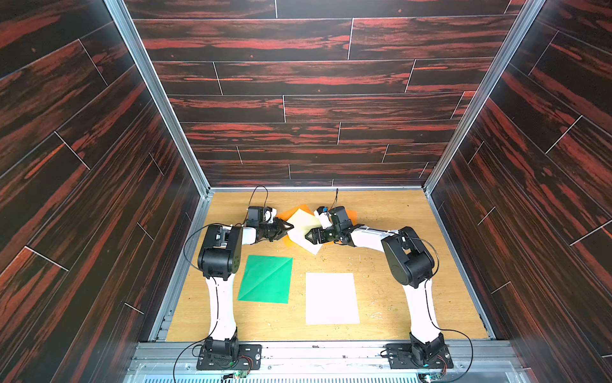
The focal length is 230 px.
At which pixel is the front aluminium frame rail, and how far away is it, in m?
(356, 362), 0.739 m
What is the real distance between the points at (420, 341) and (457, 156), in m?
0.809
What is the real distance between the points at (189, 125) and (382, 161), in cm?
87.7
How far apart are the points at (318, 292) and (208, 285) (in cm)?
42.4
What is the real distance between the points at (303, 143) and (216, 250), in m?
0.630
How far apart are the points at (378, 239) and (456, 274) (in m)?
0.537
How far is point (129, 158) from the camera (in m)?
0.742
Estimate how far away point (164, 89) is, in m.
0.869
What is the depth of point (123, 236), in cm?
72.1
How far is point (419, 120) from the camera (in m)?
0.956
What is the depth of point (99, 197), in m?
0.631
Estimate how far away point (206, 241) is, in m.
0.615
